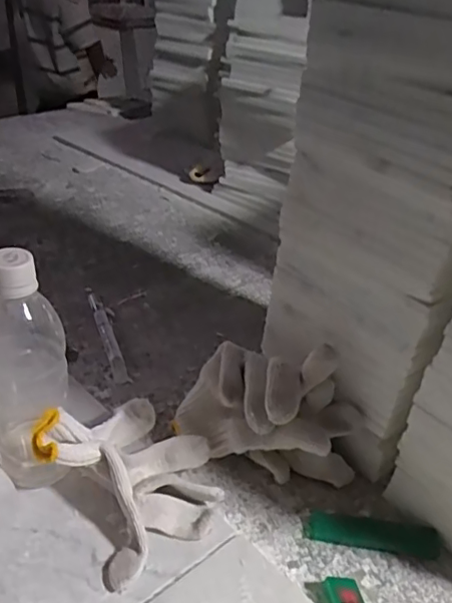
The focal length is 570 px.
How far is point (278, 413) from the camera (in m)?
0.467
